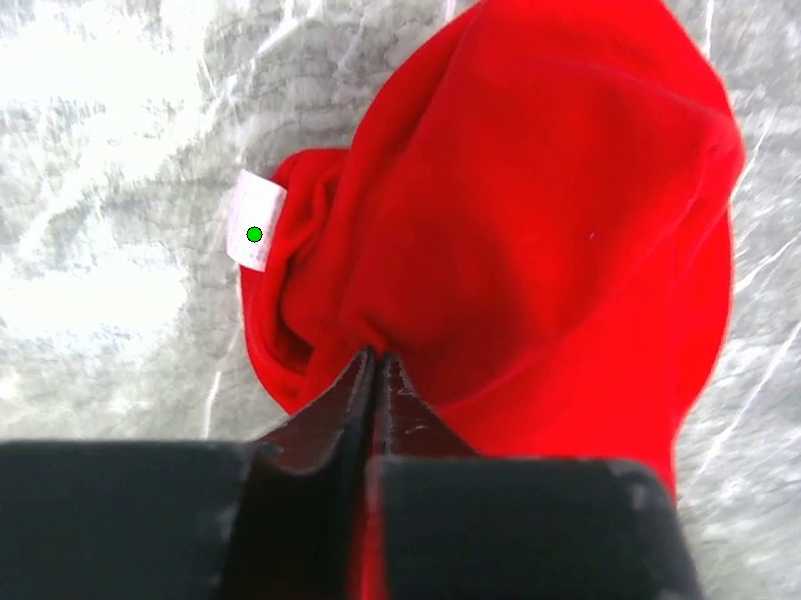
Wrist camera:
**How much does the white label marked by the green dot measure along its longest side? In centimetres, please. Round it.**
approximately 3 centimetres

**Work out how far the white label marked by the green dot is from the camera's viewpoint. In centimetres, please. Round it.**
approximately 16 centimetres

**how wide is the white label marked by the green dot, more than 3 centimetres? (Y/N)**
N

